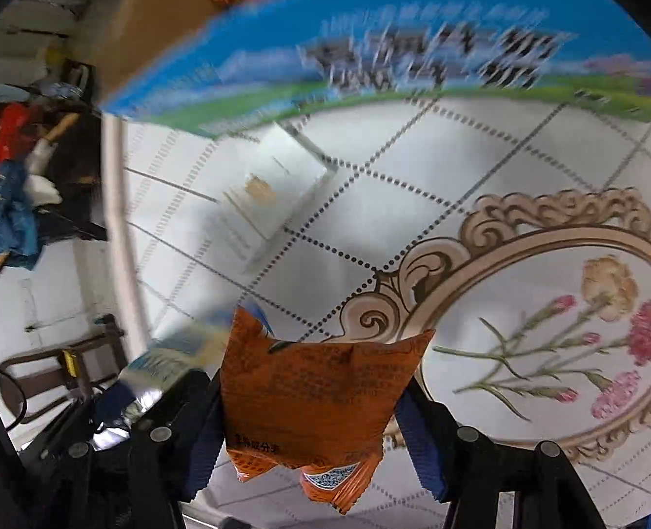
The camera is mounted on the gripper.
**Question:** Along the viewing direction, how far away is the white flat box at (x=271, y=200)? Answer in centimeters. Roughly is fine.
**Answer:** 22cm.

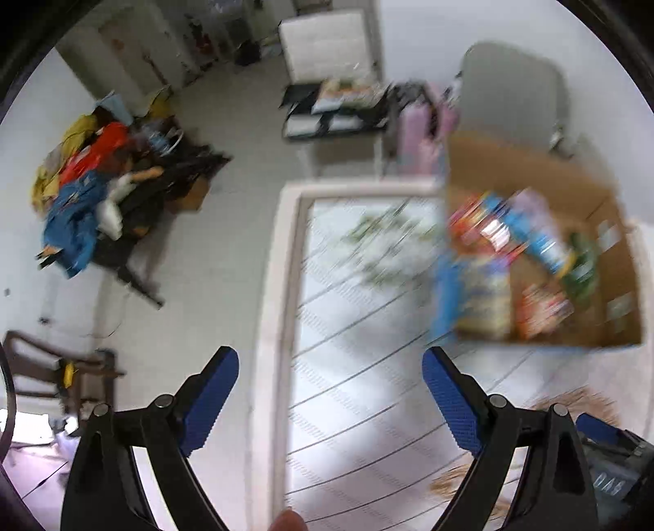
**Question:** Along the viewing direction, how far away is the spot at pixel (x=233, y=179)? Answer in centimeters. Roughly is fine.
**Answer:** 148cm.

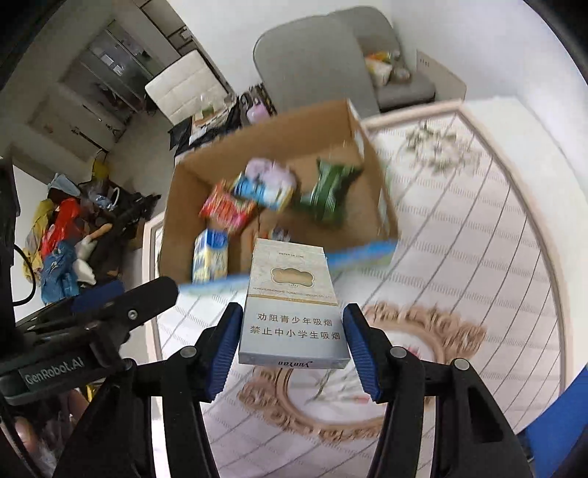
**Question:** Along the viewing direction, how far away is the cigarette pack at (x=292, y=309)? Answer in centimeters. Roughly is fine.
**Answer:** 12cm.

